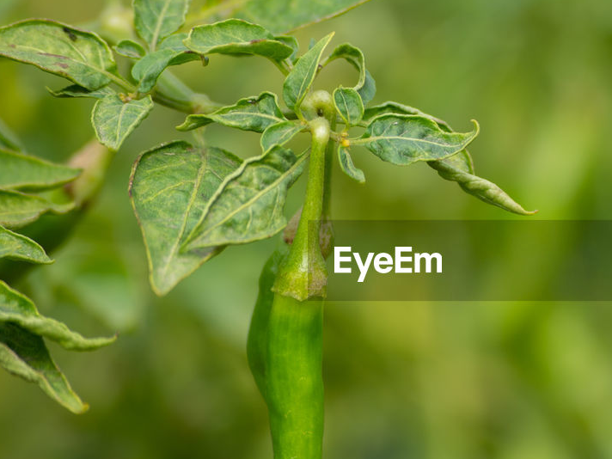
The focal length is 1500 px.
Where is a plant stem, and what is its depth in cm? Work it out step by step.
Position in the image: (309, 227)
Edge pixels: (300, 300), (322, 117)
Size in pixels = √((322 − 300)² + (300 − 117)²) = 184 px
True size ≈ 3.4 cm
Depth = focal length × true size ÷ size in pixels = 1500 × 3.4 ÷ 184 = 27.7 cm
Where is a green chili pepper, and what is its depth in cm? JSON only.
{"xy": [294, 352], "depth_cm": 28.3}
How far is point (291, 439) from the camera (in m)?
0.283
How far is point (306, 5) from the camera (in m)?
0.308
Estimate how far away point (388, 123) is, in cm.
27.1
